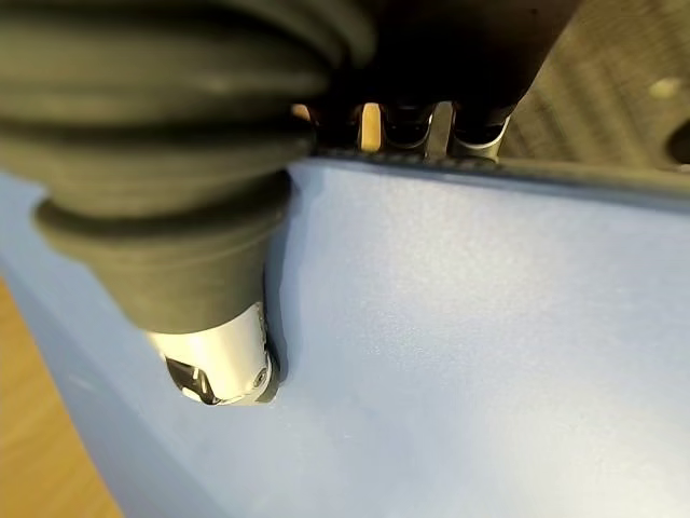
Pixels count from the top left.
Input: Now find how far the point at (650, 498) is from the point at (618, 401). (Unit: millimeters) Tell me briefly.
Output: The distance of the point at (618, 401) from the point at (650, 498) is about 24 millimeters.
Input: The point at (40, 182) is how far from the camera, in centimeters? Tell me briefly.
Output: Seen from the camera, the point at (40, 182) lies at a depth of 5.8 centimeters.
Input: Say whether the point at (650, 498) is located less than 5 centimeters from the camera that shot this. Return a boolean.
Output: false
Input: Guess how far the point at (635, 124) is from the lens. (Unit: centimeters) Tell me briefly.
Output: From the lens, the point at (635, 124) is about 52.4 centimeters away.
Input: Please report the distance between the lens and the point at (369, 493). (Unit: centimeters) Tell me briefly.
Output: The distance from the camera to the point at (369, 493) is 11.1 centimeters.
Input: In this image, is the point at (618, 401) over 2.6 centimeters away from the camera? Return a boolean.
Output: true
